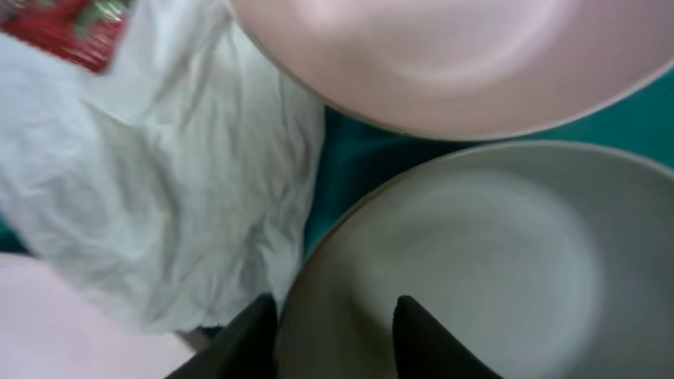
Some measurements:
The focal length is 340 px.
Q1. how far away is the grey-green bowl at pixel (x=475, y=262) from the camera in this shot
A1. 11.8cm

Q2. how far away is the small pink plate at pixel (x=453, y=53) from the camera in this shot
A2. 10.9cm

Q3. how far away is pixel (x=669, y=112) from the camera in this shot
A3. 11.3cm

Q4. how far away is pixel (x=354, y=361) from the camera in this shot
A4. 11.4cm

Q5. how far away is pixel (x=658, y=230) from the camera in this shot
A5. 10.6cm

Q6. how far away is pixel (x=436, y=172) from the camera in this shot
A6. 10.7cm

